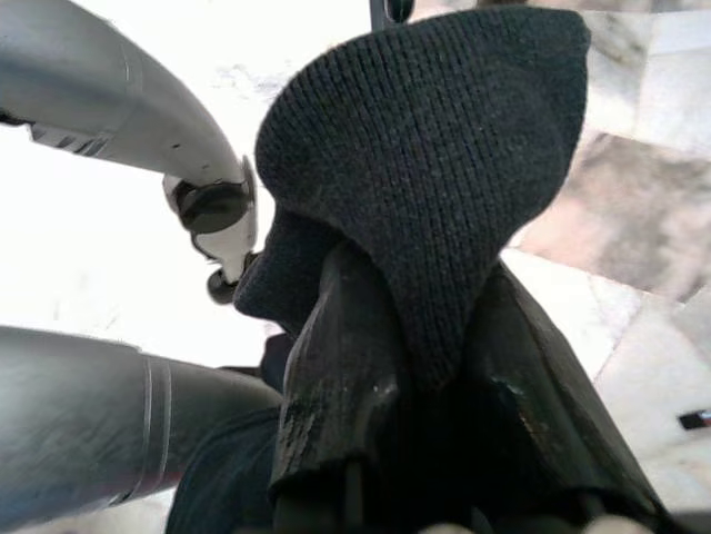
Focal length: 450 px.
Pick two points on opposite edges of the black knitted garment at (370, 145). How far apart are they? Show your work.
Physical size ~ 4.2 cm
Endpoints: (274, 105), (533, 215)
Apparent size = sqrt((533 - 274)**2 + (215 - 105)**2) = 281 px
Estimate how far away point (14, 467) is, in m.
0.193
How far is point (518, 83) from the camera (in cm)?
6.4
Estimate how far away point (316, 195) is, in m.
0.072
